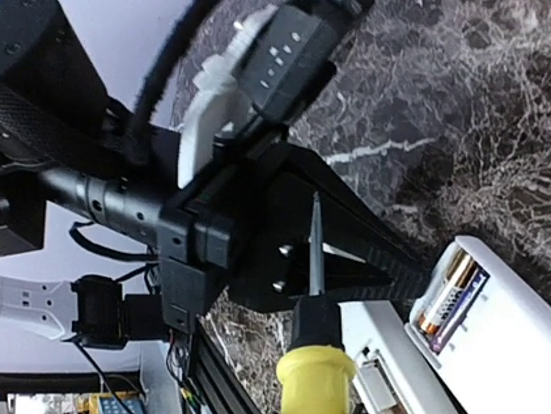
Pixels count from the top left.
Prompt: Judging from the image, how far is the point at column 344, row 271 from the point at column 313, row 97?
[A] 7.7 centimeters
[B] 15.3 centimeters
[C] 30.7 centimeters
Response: A

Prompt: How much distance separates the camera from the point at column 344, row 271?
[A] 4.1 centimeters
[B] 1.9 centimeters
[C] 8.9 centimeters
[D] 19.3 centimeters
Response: D

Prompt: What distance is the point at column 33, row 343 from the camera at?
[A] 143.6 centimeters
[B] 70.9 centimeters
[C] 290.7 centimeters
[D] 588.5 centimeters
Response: B

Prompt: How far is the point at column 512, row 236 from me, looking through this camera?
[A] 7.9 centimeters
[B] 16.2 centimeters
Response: B

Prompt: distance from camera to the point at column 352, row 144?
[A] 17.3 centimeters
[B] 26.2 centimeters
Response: B

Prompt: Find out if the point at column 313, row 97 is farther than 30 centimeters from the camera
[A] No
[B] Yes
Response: A

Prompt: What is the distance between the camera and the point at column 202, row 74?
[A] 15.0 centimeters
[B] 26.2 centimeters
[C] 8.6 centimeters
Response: A

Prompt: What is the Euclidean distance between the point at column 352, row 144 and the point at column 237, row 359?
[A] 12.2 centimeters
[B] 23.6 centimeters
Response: B

